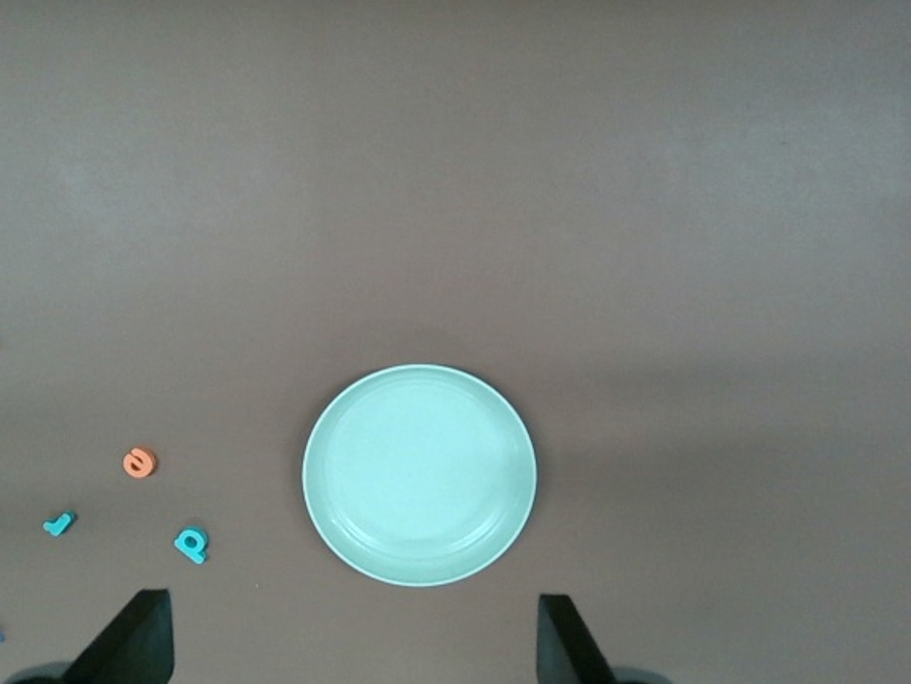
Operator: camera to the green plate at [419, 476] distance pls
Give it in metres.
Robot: 0.549
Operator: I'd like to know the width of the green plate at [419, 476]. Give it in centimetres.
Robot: 20.0
